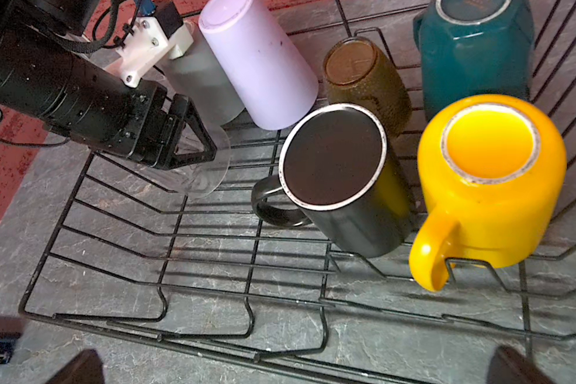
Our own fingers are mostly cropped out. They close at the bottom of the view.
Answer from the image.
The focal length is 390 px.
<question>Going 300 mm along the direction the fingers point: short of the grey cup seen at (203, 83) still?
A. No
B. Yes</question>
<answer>B</answer>
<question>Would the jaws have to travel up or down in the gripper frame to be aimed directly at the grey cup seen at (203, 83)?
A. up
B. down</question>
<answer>B</answer>
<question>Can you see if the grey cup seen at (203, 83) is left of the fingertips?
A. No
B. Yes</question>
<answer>B</answer>
